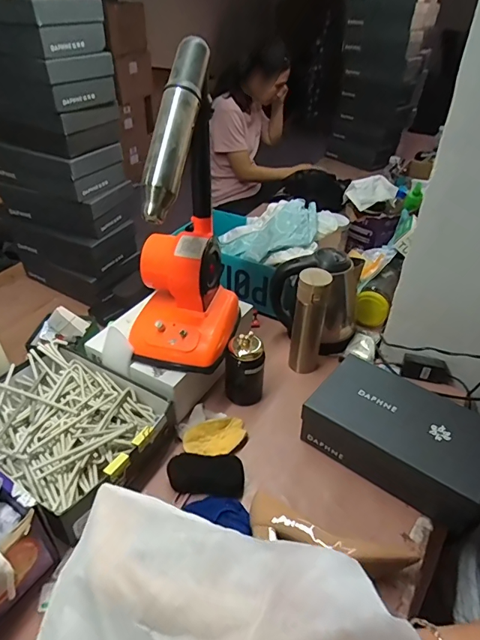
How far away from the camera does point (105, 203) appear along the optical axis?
102.8cm

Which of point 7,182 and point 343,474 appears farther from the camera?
point 7,182

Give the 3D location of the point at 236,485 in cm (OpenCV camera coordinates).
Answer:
(-0.6, 28.1, 74.0)

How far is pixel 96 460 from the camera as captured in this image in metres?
0.719

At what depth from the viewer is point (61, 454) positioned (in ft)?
2.331

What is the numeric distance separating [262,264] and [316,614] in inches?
32.77

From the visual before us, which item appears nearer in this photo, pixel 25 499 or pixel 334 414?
pixel 25 499

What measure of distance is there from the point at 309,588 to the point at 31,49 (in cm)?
95.9

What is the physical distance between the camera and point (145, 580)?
0.340m

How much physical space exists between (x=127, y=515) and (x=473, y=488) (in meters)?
0.506

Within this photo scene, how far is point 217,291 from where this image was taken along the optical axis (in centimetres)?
87.3

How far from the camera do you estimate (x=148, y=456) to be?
0.750m

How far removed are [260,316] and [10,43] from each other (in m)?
0.768

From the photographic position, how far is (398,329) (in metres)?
0.939

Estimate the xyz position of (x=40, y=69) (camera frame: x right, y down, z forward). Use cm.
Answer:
(-37.6, -47.4, 82.2)

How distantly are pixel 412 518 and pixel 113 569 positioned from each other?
1.758 ft

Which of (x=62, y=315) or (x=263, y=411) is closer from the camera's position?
(x=263, y=411)

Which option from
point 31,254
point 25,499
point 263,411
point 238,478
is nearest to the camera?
point 25,499

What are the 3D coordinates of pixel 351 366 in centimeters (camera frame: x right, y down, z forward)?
(21.2, 8.9, 82.9)

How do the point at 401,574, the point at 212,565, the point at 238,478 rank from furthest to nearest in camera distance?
1. the point at 238,478
2. the point at 401,574
3. the point at 212,565

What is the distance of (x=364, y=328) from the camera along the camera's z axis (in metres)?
1.065

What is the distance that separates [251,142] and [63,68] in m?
1.184

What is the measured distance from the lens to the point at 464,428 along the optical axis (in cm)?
72.2
